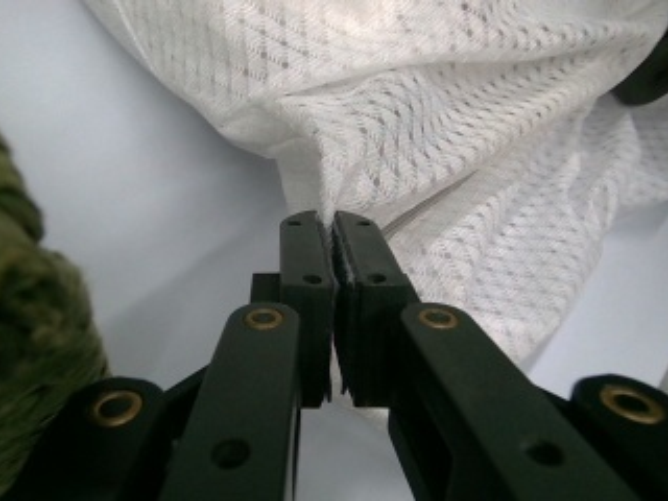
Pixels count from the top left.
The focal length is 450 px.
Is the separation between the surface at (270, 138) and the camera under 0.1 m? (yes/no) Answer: no
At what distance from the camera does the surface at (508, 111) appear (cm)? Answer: approx. 17.9 cm
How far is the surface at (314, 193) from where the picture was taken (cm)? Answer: approx. 13.2 cm
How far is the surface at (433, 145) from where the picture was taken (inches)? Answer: approx. 6.4 in
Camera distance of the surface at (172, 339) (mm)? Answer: approx. 140 mm
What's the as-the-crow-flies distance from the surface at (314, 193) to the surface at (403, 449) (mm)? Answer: approx. 77 mm
